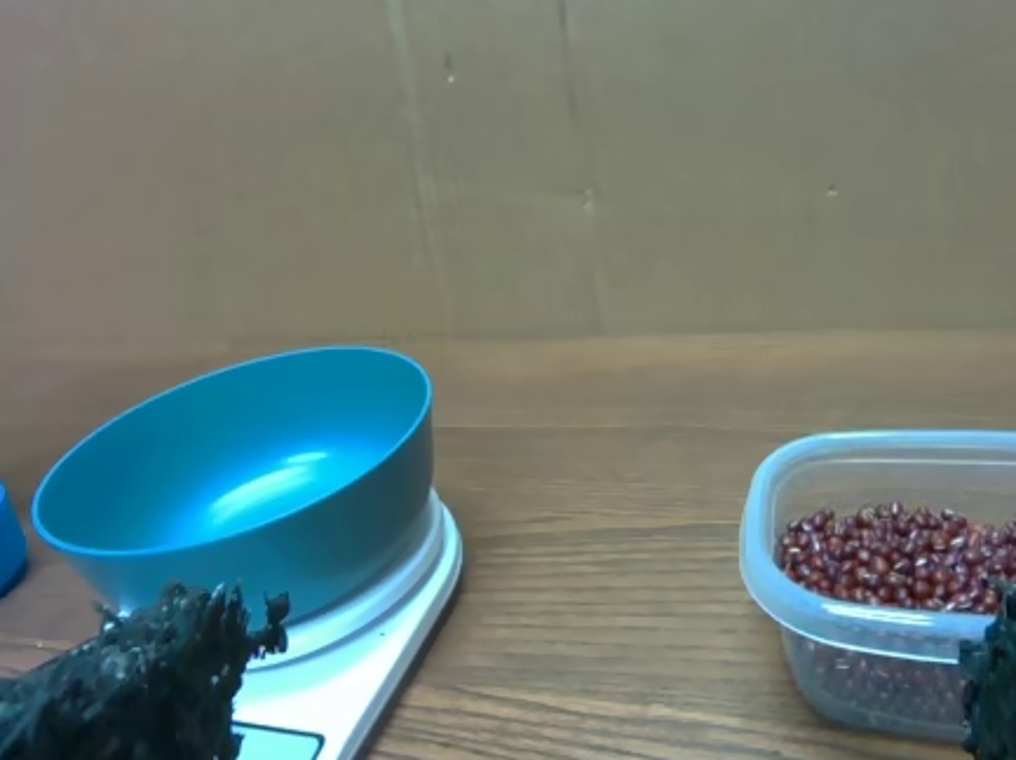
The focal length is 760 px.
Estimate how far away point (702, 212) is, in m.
0.60
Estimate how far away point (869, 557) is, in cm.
30.5
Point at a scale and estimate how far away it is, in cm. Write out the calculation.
Pixel: (315, 695)
Endpoints: (305, 620), (401, 682)
Size in the image = sqrt((401 - 305)^2 + (682 - 620)^2) = 114 px
Real size ≈ 4.8 cm
Depth = focal length * real size / size in the image = 760 * 4.8 / 114 = 32.0 cm
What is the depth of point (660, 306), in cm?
63.6
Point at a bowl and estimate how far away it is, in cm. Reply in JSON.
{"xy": [247, 486], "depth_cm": 40.6}
